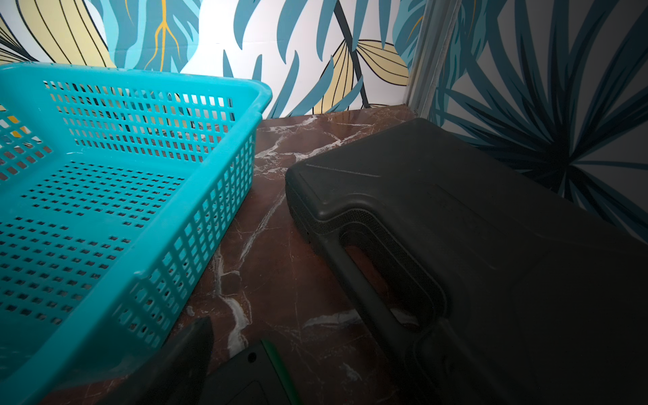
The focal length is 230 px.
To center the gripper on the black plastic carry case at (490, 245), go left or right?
Right.
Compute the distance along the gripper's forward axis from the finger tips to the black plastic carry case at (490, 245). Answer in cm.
Around 6.3 cm.
